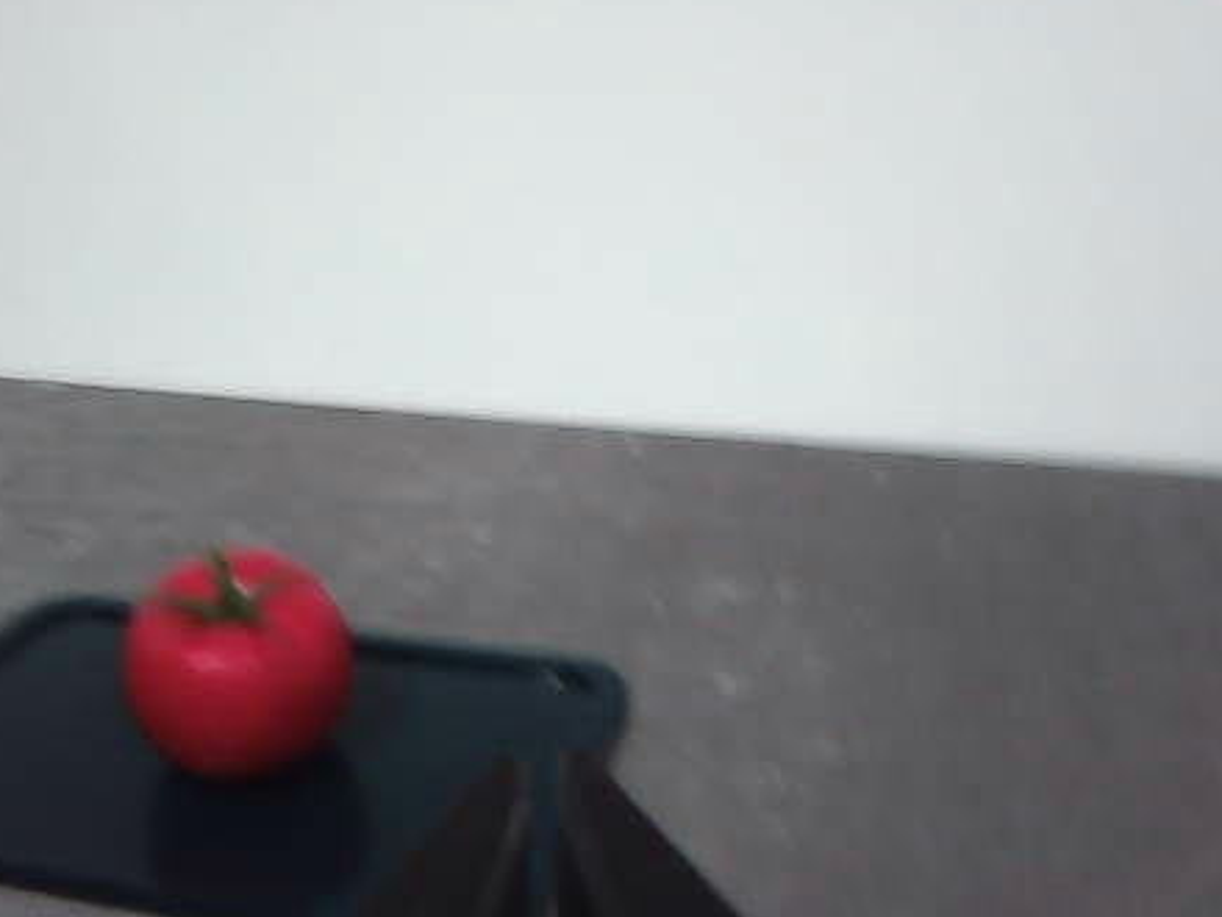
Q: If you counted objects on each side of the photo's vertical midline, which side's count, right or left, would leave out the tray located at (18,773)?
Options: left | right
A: right
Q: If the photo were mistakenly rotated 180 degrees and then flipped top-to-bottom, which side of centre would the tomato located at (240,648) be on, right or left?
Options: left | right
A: right
